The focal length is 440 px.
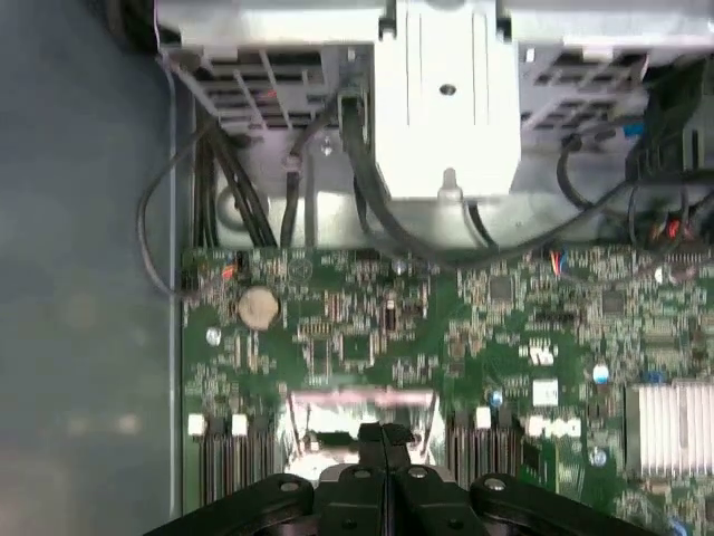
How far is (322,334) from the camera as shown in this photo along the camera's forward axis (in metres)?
0.23

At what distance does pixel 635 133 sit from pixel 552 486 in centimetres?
17.3

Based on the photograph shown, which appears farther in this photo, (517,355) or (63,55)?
(517,355)

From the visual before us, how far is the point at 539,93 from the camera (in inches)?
7.46

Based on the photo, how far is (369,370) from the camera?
0.23m

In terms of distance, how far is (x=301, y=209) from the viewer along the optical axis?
0.24 m

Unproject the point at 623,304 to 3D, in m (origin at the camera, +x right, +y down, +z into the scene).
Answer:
(0.138, 0.016, 0.226)

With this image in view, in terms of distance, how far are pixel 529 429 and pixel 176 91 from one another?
0.24m

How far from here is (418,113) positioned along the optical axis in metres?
0.14

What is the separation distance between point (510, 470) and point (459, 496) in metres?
0.15

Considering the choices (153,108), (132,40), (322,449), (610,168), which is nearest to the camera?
(132,40)

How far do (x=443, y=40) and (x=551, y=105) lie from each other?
84 mm

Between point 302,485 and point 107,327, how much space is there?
101mm

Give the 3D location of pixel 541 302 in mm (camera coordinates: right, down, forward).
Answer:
(96, 15, 226)

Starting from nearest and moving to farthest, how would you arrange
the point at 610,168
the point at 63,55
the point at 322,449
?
the point at 63,55, the point at 322,449, the point at 610,168

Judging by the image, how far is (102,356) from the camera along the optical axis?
6.19 inches

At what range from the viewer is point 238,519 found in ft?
0.30

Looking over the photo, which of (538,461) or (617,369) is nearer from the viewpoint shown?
(538,461)

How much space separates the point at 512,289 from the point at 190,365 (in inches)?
6.64

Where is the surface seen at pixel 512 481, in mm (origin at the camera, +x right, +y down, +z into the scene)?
(38, 50, 106)

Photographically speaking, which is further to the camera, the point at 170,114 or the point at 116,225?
the point at 170,114

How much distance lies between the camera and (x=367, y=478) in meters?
0.11

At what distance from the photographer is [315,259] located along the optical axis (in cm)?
22.6
